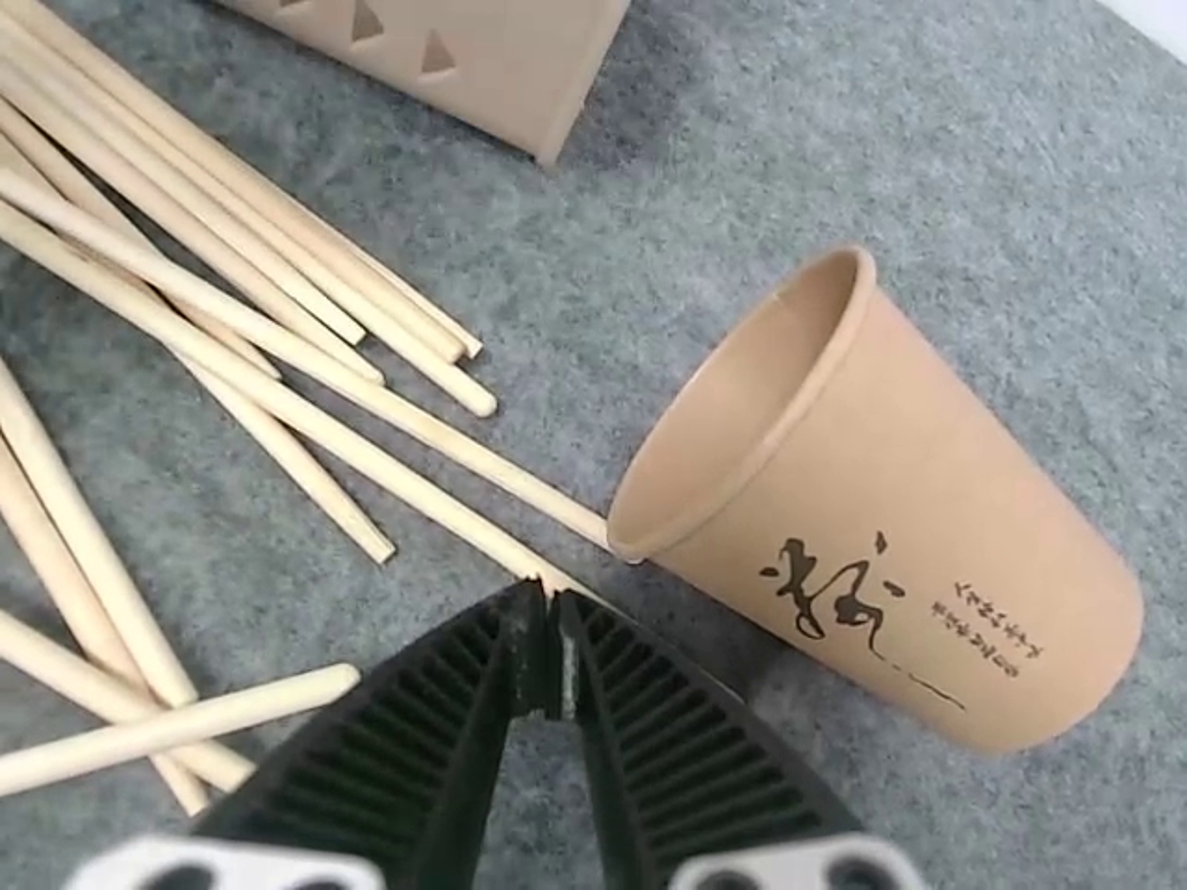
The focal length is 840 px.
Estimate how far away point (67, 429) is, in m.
0.143
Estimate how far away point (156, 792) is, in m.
0.134
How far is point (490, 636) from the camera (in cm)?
12.2
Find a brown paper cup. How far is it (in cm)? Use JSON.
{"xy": [826, 483], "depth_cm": 12.0}
